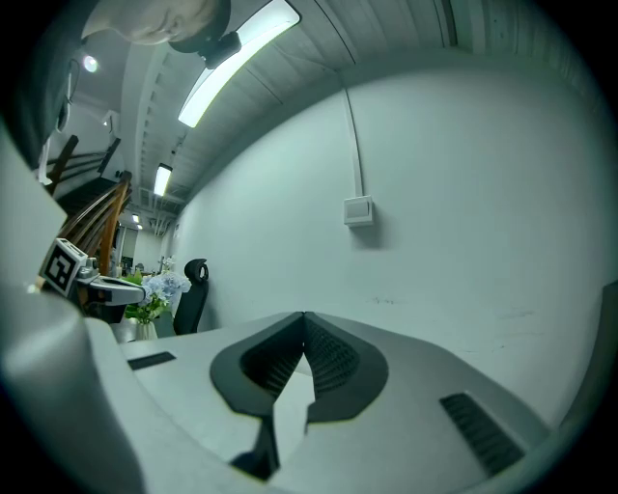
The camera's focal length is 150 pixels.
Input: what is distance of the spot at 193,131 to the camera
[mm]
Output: 1258 millimeters.
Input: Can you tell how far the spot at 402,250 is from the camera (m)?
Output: 0.373 meters.
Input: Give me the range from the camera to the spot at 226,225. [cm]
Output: 102.3 centimeters.
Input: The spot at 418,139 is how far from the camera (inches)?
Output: 14.8 inches.
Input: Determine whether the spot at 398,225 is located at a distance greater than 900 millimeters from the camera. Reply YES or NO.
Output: NO.
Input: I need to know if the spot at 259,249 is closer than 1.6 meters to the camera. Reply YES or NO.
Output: YES.
